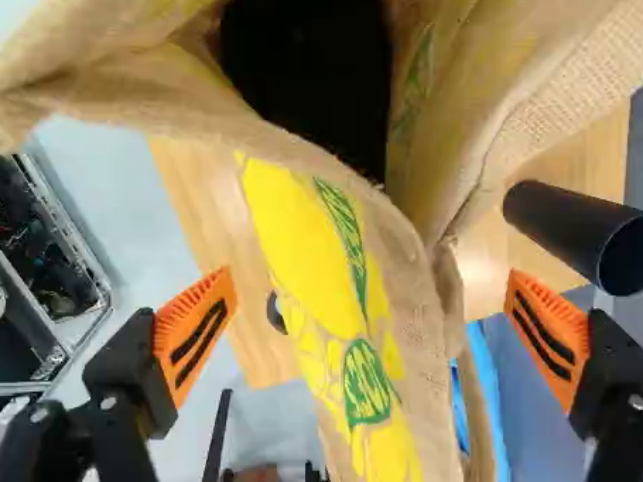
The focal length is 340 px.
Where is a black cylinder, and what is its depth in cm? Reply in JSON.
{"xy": [628, 241], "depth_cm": 36.1}
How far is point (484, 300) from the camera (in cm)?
52.5
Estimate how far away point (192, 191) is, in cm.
38.0
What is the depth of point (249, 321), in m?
0.445
